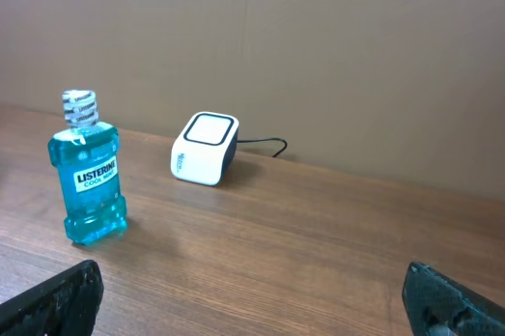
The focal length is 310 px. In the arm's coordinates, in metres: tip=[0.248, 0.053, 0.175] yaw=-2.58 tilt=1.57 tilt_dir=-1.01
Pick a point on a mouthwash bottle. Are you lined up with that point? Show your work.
Mouthwash bottle: pixel (83, 147)
Going straight down, the gripper lands: below the picture
Error right in the picture ≈ -0.170 m
Error up in the picture ≈ 0.229 m
Picture right, in the arm's axes = (cos(yaw), sin(yaw)) = (cos(-2.58), sin(-2.58)) = (-0.846, -0.533)
Picture up, in the arm's axes = (-sin(yaw), cos(yaw)) = (0.533, -0.846)
Move = error right * picture right + error up * picture up = -0.170 * (-0.846, -0.533) + 0.229 * (0.533, -0.846) = (0.266, -0.103) m
Goal = tip + move = (0.248, 0.053) + (0.266, -0.103) = (0.514, -0.050) m
Length of the move = sqrt(0.266^2 + (-0.103)^2) = 0.285 m
Lined up (within 0.02 m)? 0.285 >= 0.02, so no
